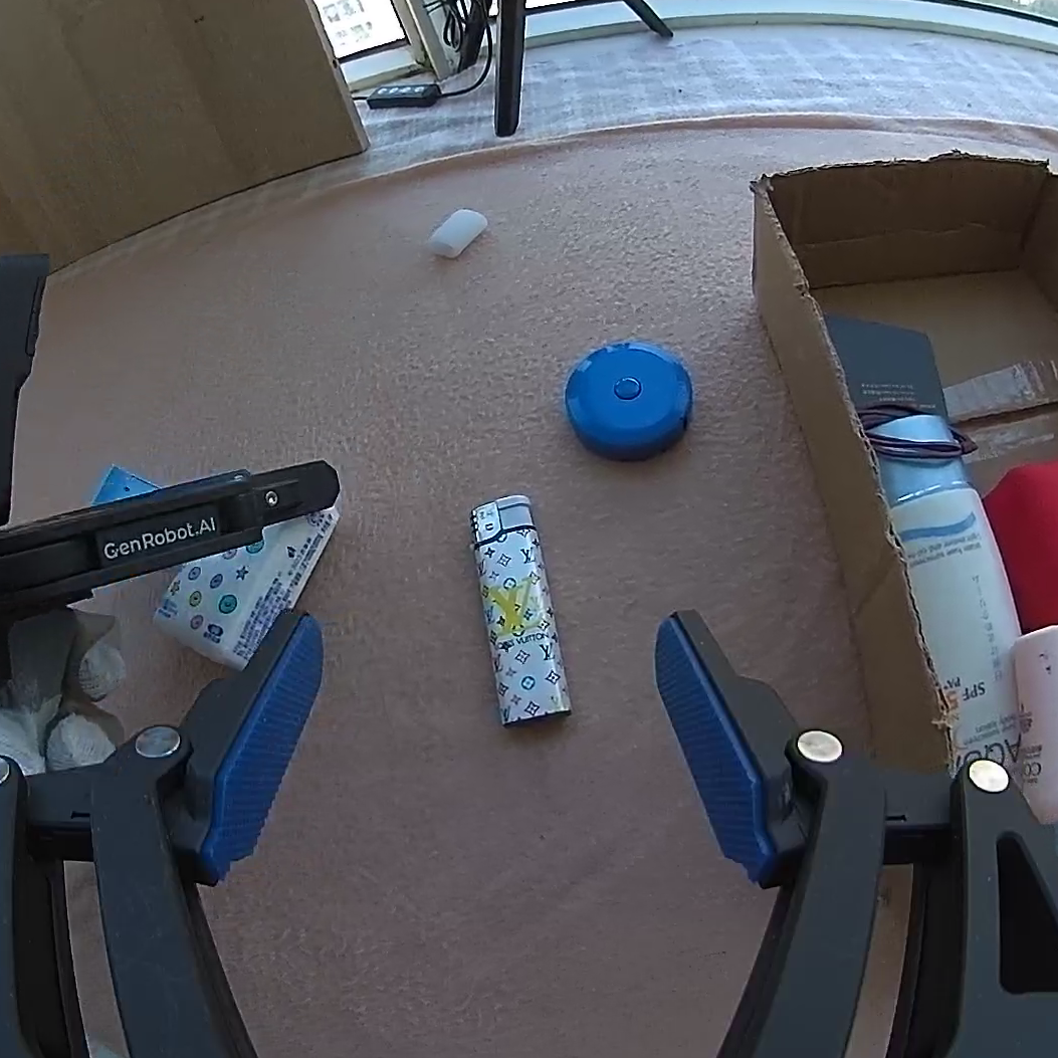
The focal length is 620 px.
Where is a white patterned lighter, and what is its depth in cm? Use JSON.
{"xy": [531, 680], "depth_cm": 19.1}
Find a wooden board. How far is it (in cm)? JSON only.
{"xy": [94, 54], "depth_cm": 34.8}
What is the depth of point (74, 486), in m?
0.325
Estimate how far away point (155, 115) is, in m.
0.395
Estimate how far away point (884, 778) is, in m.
0.067
